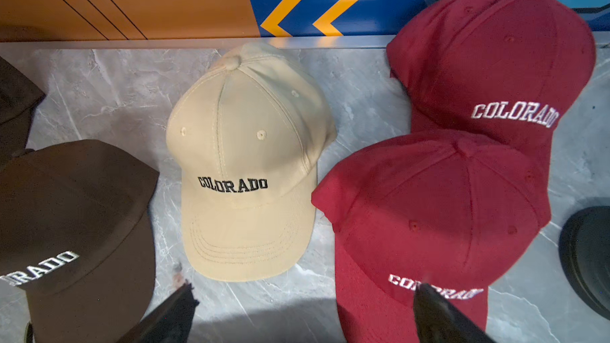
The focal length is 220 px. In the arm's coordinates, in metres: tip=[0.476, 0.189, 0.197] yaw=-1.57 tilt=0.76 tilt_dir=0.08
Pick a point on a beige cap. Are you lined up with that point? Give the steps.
Beige cap: at (252, 127)
Going straight down, the gripper lands at: (316, 261)
Gap right in the image ≈ -0.058 m
Gap up in the image ≈ 0.117 m
Image right, in the arm's axes = (cos(yaw), sin(yaw)) = (cos(-1.57), sin(-1.57)) = (0.001, -1.000)
Image up, in the arm's axes = (-sin(yaw), cos(yaw)) = (1.000, 0.001)
Move = gap right × image right + gap up × image up = -0.058 × (0.001, -1.000) + 0.117 × (1.000, 0.001) = (0.117, 0.058) m
New position = tip + move = (0.476, 0.189) + (0.117, 0.058) = (0.593, 0.247) m
Length of the move = √(0.117² + 0.058²) = 0.131 m
Lined up (within 0.02 m)? 0.131 ≥ 0.02, so no
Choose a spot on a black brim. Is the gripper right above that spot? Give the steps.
Black brim: at (80, 319)
Going straight down, the gripper lands at: (316, 261)
Gap right in the image ≈ -0.257 m
Gap up in the image ≈ -0.056 m
Image right, in the arm's axes = (cos(yaw), sin(yaw)) = (cos(-1.57), sin(-1.57)) = (0.001, -1.000)
Image up, in the arm's axes = (-sin(yaw), cos(yaw)) = (1.000, 0.001)
Move = gap right × image right + gap up × image up = -0.257 × (0.001, -1.000) + (-0.056) × (1.000, 0.001) = (-0.056, 0.257) m
New position = tip + move = (0.476, 0.189) + (-0.056, 0.257) = (0.420, 0.446) m
Length of the move = √((-0.056)² + 0.257²) = 0.263 m
Lined up (within 0.02 m)? 0.263 ≥ 0.02, so no
